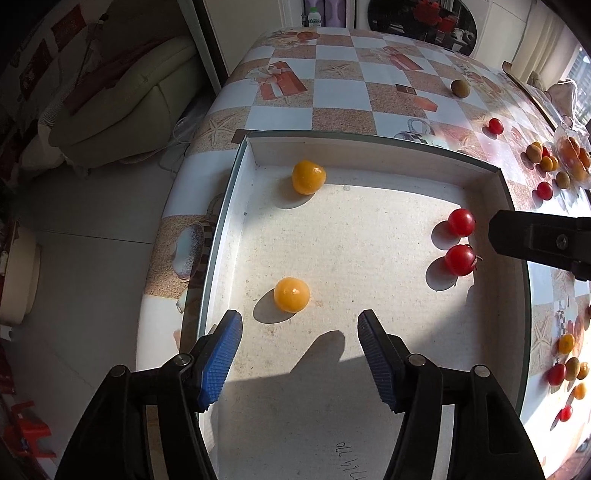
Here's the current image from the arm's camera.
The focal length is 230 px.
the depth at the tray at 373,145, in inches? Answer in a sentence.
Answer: Looking through the camera, the tray at 373,145 is about 6.0 in away.
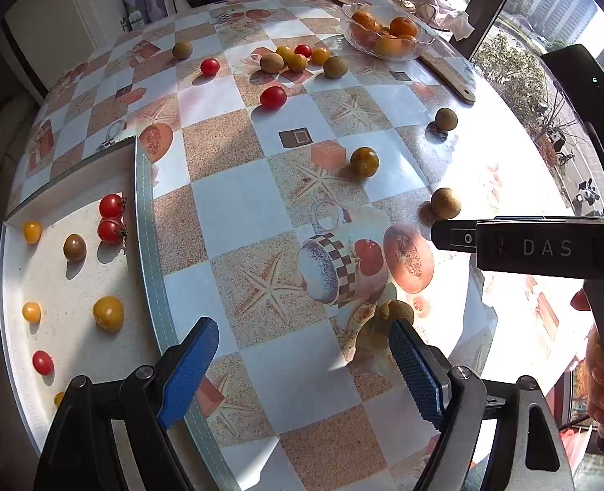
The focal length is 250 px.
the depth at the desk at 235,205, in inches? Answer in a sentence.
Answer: Looking through the camera, the desk at 235,205 is about 7.2 in away.
